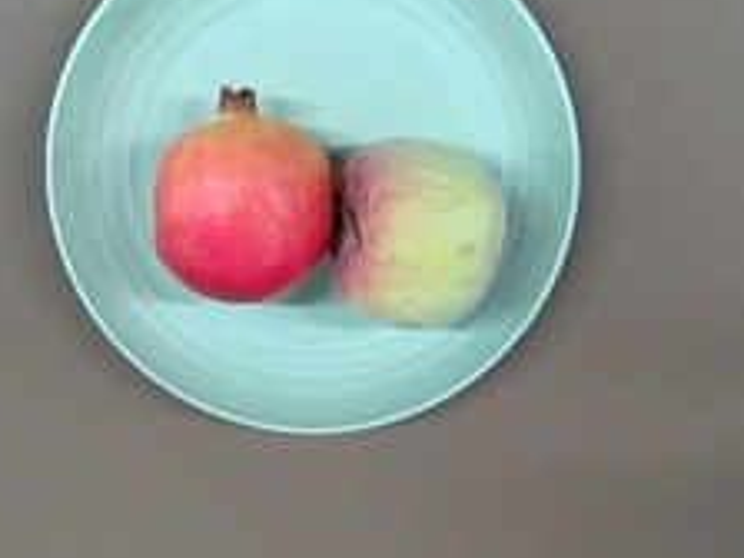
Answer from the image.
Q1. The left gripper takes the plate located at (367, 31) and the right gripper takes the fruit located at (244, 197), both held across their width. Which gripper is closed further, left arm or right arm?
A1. Right arm.

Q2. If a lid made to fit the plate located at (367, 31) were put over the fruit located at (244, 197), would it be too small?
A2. No.

